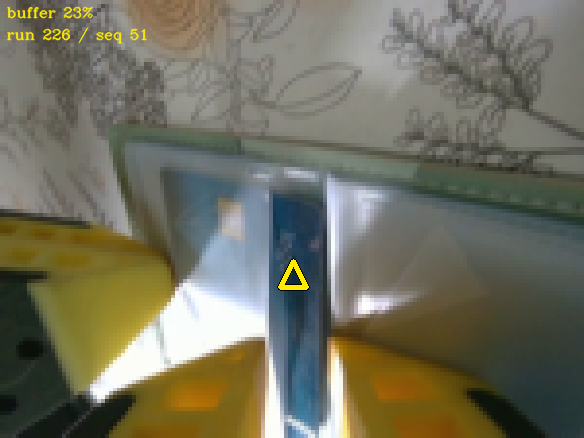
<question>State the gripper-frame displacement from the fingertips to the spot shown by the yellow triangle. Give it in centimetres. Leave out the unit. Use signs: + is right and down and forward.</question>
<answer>[0, -2, 1]</answer>
